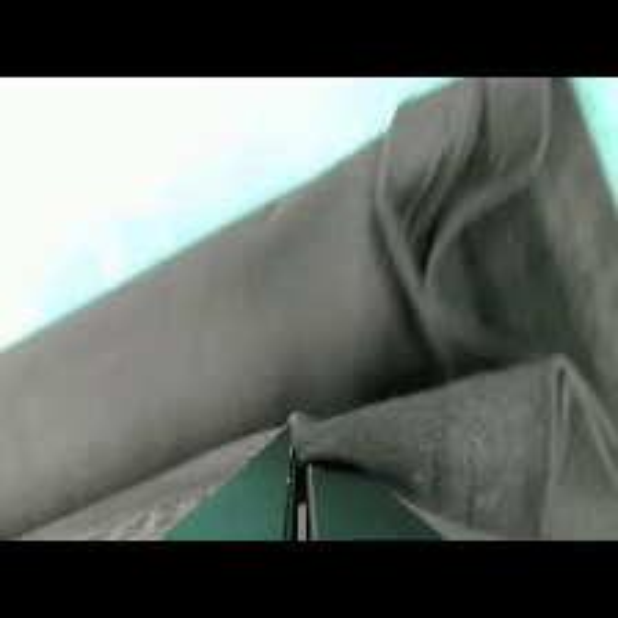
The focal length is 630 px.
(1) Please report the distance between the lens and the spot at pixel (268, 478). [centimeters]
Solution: 13.1 centimeters
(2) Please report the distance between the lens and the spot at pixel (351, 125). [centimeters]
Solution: 24.8 centimeters
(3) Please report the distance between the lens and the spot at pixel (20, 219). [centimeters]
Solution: 35.9 centimeters
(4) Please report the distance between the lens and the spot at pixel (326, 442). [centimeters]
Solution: 14.8 centimeters
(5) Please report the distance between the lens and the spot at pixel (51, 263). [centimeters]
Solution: 35.3 centimeters
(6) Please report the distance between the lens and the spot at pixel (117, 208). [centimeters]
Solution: 31.9 centimeters
